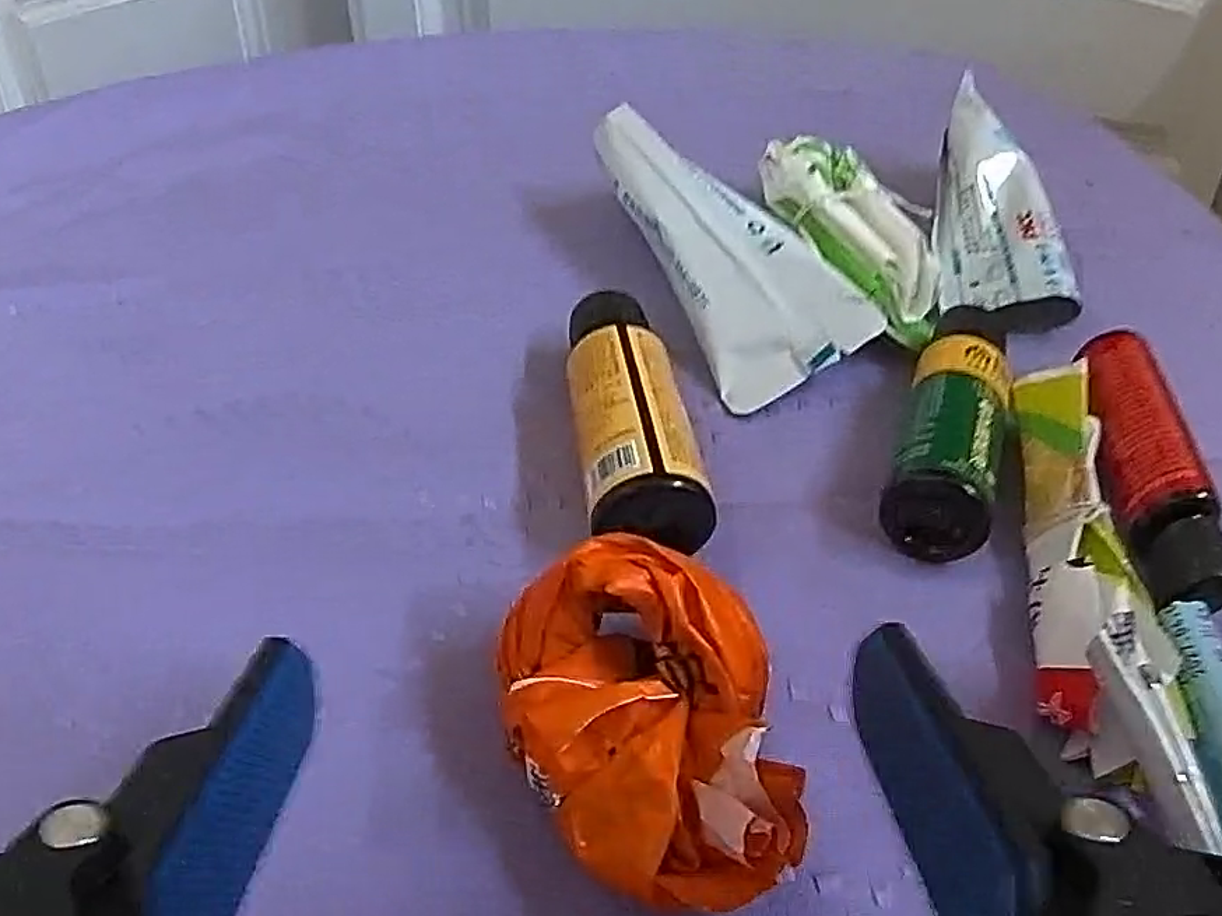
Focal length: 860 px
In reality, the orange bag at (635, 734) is four centimetres wide.
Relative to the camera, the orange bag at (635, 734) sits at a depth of eleven centimetres.
